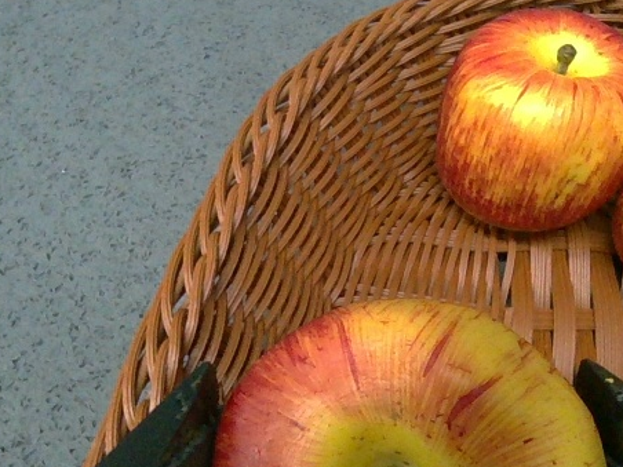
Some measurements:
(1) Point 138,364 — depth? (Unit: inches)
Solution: 5.6 inches
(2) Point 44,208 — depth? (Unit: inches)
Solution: 10.0 inches
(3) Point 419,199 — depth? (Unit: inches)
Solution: 9.0 inches
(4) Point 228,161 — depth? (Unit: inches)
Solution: 7.1 inches
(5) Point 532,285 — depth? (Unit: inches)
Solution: 7.9 inches
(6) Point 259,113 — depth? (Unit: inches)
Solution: 7.5 inches
